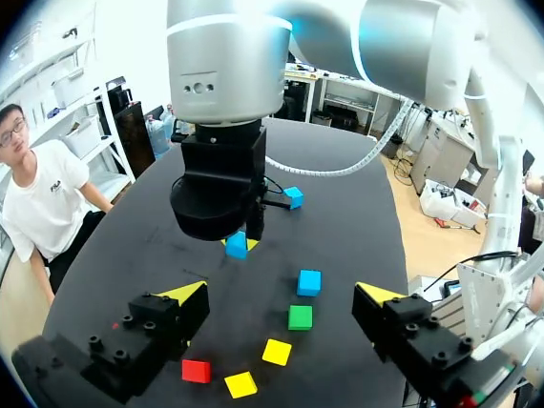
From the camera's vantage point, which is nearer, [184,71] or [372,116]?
[184,71]

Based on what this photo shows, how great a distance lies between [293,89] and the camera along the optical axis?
2183mm

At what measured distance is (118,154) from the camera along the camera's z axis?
1.37m

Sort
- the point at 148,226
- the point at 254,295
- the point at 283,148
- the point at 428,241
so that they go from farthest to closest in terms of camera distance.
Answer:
the point at 428,241, the point at 283,148, the point at 148,226, the point at 254,295

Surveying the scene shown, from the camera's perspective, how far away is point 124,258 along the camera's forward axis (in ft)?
0.99

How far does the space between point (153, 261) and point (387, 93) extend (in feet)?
8.91

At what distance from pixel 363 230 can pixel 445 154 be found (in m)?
1.70

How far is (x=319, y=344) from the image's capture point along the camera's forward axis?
8.88 inches

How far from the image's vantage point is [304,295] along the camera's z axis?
0.28m

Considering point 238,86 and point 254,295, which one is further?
point 254,295

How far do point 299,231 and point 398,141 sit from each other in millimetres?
2367

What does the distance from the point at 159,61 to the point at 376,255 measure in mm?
2801

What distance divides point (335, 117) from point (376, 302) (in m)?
2.71

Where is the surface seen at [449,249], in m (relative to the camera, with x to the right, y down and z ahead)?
(1.521, 0.372, 1.181)

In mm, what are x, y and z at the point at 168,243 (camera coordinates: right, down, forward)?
(-197, 73, 339)

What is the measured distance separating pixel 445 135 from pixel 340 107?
1.64 meters

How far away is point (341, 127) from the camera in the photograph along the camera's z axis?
2472mm

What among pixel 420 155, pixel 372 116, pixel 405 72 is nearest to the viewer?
pixel 405 72

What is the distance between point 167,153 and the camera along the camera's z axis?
1.871ft

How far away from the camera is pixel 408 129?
2.06m

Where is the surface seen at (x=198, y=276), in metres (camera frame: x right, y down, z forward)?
(-0.120, 0.118, 0.298)

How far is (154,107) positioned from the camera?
1.94 m
